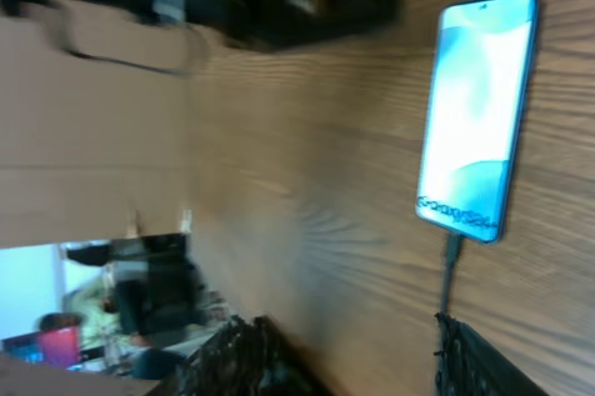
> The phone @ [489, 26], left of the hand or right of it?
right
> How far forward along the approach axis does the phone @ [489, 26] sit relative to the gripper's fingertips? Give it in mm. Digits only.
210
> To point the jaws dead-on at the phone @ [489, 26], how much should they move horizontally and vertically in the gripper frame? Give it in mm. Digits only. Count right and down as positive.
84, -61
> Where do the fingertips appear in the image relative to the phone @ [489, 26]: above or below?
below
